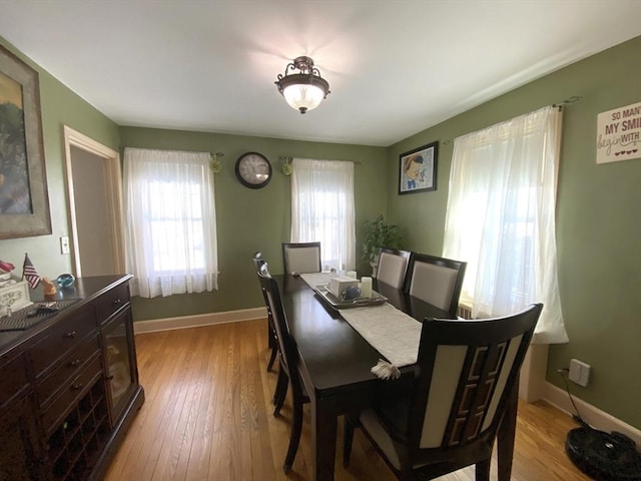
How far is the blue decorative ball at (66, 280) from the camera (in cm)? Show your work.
Opposite edges: (55, 280), (75, 280)
Actual span ~ 11.6 cm
Span in pixels = 75 - 55 = 20 px
Focal length ~ 270 px
Distance = focal length * actual span / span in pixels = 270 * 11.6 / 20 = 156.6 cm
